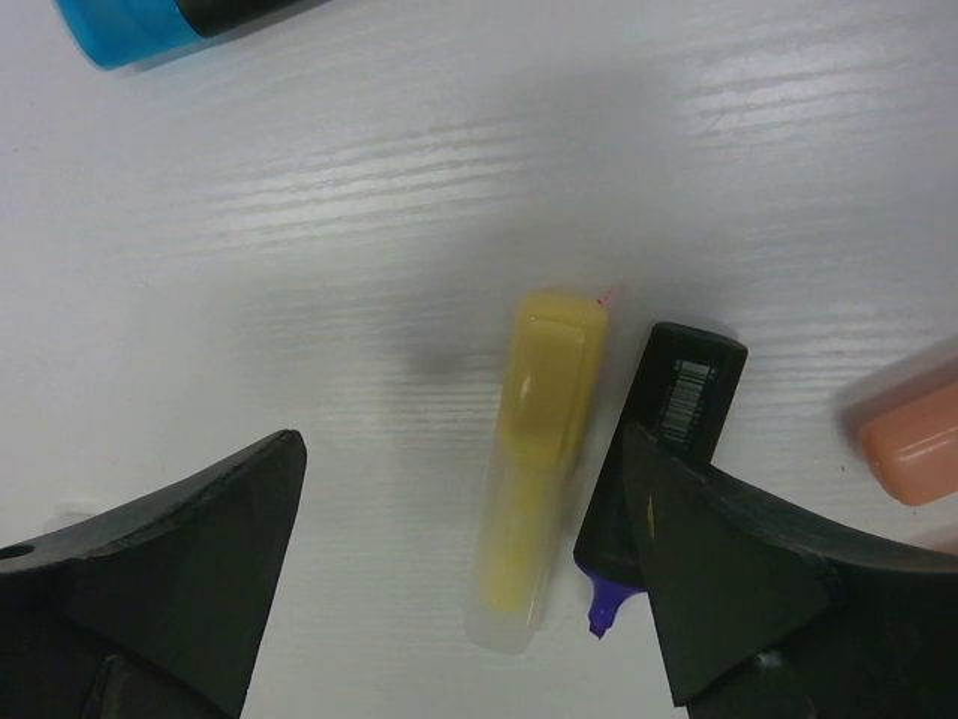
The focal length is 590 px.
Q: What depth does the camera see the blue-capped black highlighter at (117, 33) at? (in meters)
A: Depth: 0.143 meters.
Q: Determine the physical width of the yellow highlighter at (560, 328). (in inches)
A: Approximately 0.9 inches.
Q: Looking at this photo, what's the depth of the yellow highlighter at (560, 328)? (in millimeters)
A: 144 millimeters.
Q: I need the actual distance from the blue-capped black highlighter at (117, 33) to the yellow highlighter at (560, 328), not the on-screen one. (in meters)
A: Around 0.130 meters.
